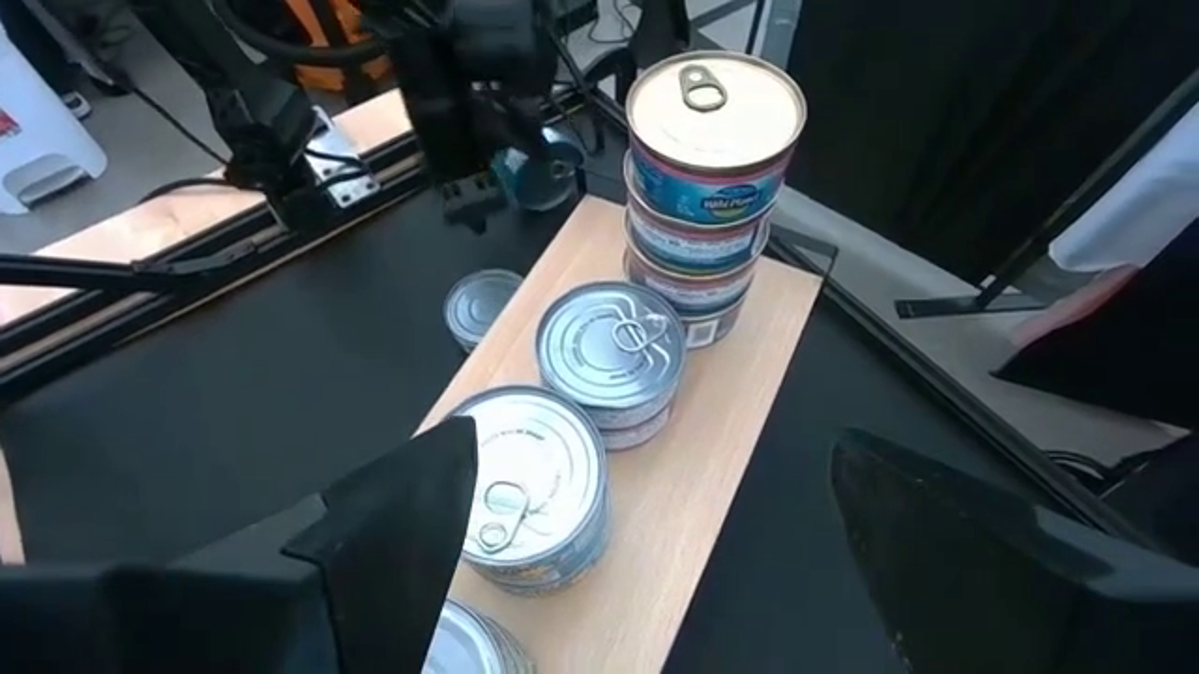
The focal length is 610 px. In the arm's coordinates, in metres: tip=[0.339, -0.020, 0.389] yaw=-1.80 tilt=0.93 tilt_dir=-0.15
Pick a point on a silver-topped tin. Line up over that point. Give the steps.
Silver-topped tin: pixel (609, 330)
Where the gripper would land: (671, 626)
Gap right in the picture ≈ -0.027 m
Gap up in the picture ≈ 0.150 m
Picture right, in the arm's axes = (cos(yaw), sin(yaw)) = (cos(-1.80), sin(-1.80)) = (-0.227, -0.974)
Picture up, in the arm's axes = (-sin(yaw), cos(yaw)) = (0.974, -0.227)
Move = gap right × picture right + gap up × picture up = -0.027 × (-0.227, -0.974) + 0.150 × (0.974, -0.227) = (0.152, -0.008) m
Target = tip + move = (0.339, -0.020) + (0.152, -0.008) = (0.491, -0.028) m
Length of the move = √(0.152² + (-0.008)²) = 0.152 m
Lined up before the move (within 0.02 m)? 0.152 ≥ 0.02, so no
